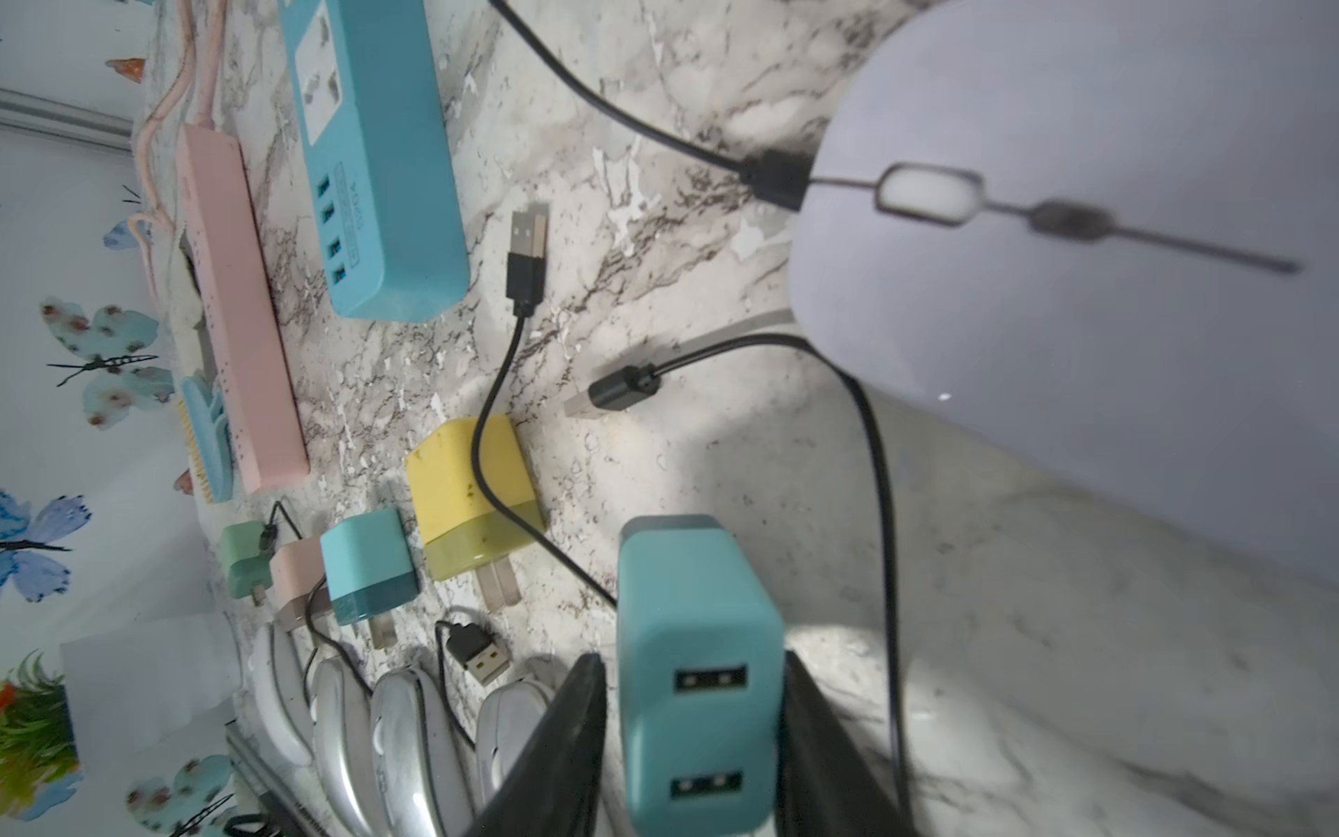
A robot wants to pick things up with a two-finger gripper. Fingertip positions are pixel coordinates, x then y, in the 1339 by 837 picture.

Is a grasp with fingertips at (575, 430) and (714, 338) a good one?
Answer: No

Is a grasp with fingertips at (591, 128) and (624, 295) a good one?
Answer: No

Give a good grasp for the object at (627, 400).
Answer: [[618, 331], [653, 440]]

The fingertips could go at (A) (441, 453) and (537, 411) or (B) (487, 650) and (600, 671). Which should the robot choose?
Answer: A

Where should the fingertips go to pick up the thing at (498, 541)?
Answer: [[466, 389], [522, 594]]

